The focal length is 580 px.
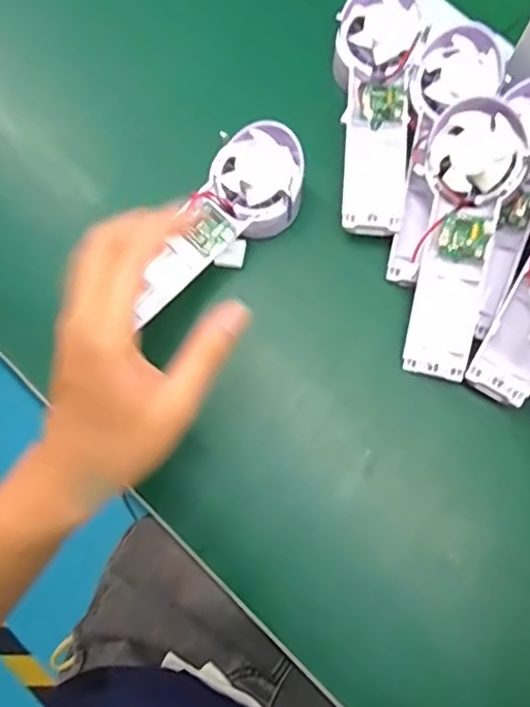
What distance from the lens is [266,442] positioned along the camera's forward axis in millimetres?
410

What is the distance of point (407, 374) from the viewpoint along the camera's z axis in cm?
40.5

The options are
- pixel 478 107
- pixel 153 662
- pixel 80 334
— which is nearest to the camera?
pixel 80 334

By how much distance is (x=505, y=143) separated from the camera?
14.07 inches

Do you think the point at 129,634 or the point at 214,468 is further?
the point at 129,634

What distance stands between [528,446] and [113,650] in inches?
15.32

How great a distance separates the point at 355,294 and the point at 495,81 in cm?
17.7

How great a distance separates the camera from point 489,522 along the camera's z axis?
15.55 inches

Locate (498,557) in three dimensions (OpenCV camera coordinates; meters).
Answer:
(0.161, 0.141, 0.393)

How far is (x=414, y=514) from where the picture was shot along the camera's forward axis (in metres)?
0.40

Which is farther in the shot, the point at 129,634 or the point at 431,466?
the point at 129,634

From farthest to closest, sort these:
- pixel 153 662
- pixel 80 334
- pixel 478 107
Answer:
pixel 153 662, pixel 478 107, pixel 80 334

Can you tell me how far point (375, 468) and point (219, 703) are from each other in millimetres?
242

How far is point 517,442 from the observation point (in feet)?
1.28

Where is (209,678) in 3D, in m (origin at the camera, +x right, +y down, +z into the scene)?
(-0.046, 0.272, 0.482)

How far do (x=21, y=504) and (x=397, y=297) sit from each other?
0.27m

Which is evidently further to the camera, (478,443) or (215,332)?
(478,443)

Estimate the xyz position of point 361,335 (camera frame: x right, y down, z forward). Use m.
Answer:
(0.069, -0.013, 0.415)

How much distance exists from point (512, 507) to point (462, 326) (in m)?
0.13

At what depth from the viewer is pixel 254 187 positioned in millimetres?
399

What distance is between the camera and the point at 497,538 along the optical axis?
0.39 meters

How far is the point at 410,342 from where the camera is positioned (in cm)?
40.0

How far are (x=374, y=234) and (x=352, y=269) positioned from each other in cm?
3.0
